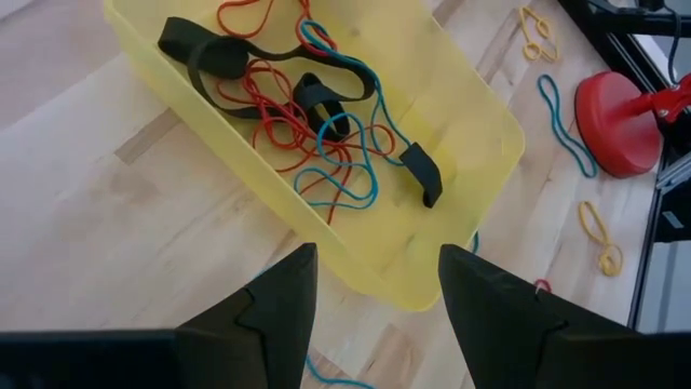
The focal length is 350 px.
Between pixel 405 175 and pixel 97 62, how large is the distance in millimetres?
234

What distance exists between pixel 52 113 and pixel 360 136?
20.2cm

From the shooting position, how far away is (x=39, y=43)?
205 millimetres

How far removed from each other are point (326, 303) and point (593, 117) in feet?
1.343

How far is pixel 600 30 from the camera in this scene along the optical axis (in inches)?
19.44

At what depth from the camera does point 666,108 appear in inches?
16.51

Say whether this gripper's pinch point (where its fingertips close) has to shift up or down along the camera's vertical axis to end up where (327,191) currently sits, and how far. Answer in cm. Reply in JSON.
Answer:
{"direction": "up", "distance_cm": 2.4}

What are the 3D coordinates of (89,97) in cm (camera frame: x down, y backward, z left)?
(-6.1, -21.0, 15.8)

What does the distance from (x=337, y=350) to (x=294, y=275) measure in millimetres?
186

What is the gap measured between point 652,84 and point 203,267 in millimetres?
659

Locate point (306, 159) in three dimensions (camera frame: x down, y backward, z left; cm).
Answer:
(-2.9, -26.1, 3.1)

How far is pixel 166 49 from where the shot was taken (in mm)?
229

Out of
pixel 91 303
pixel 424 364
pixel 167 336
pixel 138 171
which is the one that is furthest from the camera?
pixel 424 364

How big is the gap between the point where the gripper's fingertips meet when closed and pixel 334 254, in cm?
12.0

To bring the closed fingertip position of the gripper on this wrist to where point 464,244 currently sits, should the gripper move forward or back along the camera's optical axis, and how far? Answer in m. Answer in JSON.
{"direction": "forward", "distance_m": 0.122}

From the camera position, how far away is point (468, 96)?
0.295 meters

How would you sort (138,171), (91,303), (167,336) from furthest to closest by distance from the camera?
(138,171) > (91,303) > (167,336)

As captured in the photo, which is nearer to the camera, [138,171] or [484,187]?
[138,171]

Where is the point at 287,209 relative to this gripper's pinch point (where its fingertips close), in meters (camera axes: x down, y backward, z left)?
(-0.012, -0.106, 0.047)

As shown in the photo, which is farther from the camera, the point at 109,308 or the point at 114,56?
the point at 114,56

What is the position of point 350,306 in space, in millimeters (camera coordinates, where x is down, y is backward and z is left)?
(79, -256, -1)

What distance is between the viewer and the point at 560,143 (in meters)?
0.420

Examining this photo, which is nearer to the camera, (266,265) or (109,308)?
(109,308)

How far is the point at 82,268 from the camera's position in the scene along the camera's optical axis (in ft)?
0.629

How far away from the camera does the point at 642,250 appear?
449 mm

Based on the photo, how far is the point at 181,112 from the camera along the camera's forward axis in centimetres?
21.8

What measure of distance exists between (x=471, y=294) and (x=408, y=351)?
21.0 cm
